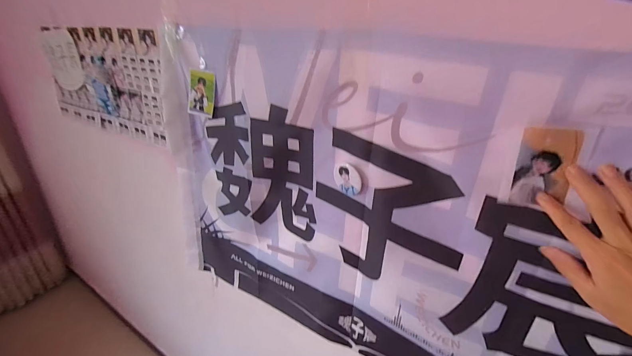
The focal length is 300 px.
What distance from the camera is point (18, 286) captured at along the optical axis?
1.726m

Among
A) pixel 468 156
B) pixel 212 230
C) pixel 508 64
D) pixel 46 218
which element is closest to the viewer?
pixel 508 64

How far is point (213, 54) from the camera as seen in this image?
0.567m

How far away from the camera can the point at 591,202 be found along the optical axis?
315mm

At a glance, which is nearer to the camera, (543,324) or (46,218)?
(543,324)

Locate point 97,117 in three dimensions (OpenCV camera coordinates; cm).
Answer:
(-68.6, -19.0, 95.0)

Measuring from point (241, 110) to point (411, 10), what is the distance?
13.11 inches

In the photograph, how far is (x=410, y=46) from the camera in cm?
38.0

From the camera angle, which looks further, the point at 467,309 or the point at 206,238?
the point at 206,238

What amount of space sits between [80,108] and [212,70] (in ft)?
2.248

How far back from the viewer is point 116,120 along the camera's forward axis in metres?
0.871

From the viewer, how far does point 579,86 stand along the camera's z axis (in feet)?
1.009

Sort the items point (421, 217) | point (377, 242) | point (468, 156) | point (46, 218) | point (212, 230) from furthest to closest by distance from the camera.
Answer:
point (46, 218) → point (212, 230) → point (377, 242) → point (421, 217) → point (468, 156)

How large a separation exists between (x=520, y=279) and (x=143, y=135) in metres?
0.889

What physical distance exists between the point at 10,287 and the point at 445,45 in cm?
239.7

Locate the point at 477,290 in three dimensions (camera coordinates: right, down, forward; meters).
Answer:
(0.241, 0.168, 0.452)

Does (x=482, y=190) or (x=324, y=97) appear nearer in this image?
(x=482, y=190)

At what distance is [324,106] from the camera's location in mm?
481

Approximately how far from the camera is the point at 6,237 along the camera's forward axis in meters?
1.616

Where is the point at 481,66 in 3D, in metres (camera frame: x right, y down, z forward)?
(0.189, -0.127, 0.345)

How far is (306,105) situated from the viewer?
0.496 meters

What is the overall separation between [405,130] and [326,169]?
0.158 meters

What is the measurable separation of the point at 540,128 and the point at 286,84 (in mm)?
379
